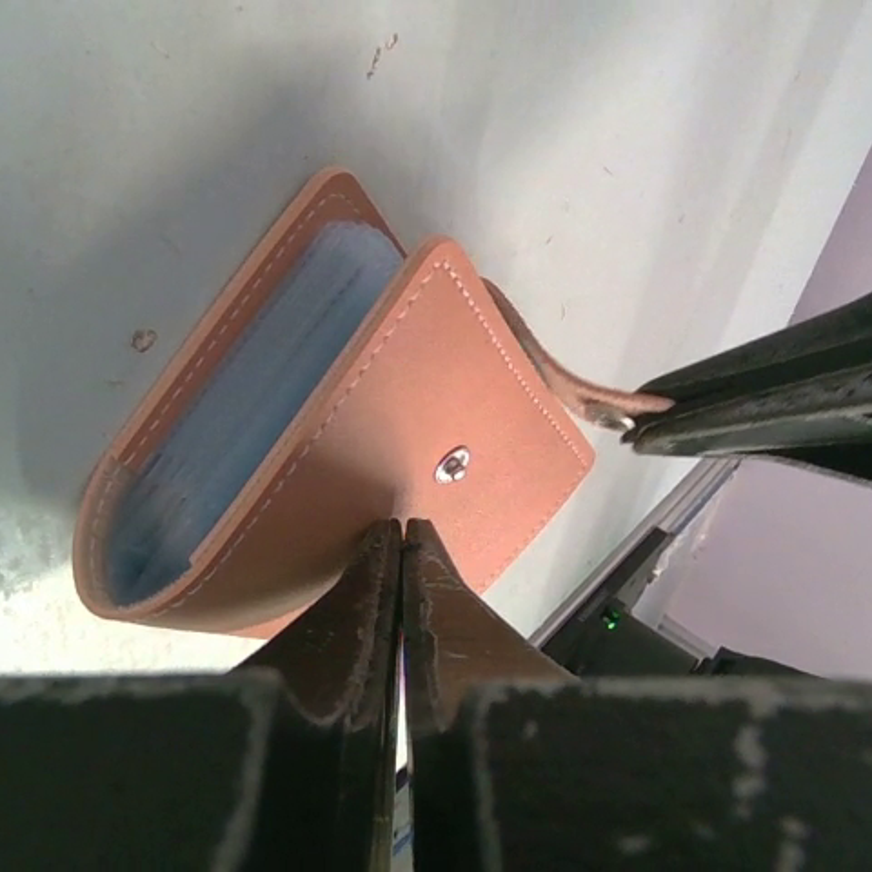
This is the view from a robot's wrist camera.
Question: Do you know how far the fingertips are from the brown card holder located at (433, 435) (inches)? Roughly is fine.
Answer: About 1 inch

